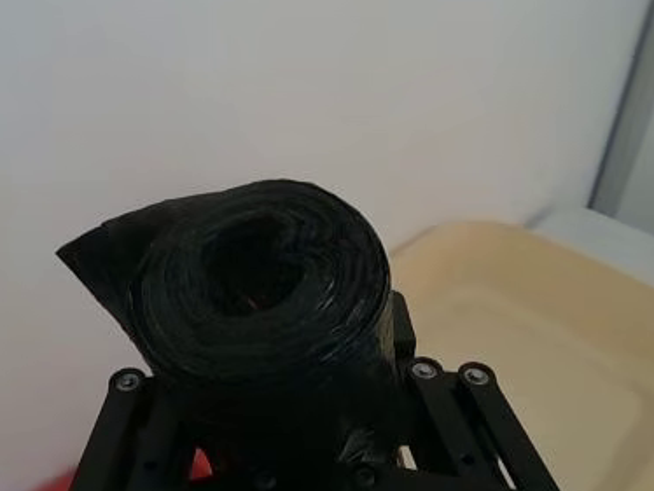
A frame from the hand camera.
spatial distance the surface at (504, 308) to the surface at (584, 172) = 31.4 centimetres
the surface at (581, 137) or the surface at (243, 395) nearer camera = The surface at (243, 395)
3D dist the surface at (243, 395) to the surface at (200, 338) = 1.2 centimetres
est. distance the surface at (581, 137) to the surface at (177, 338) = 81.6 centimetres
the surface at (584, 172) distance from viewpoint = 91.4 centimetres
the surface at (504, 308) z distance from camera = 69.1 centimetres
